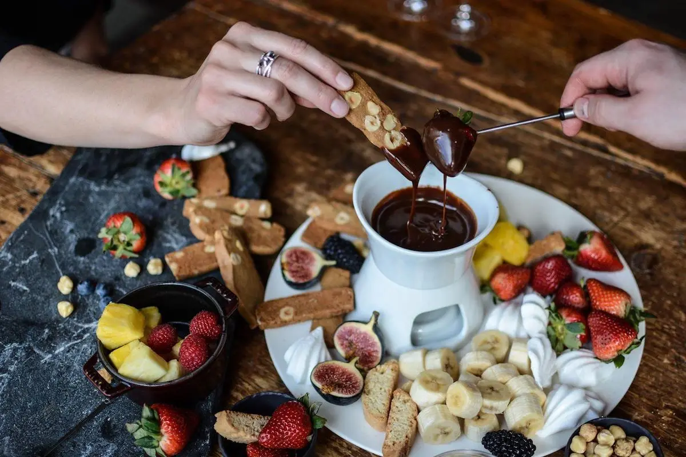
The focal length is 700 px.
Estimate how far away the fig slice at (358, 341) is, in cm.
58.8
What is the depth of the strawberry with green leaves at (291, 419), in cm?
50.6
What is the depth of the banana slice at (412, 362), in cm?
57.9
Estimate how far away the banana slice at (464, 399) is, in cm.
53.2
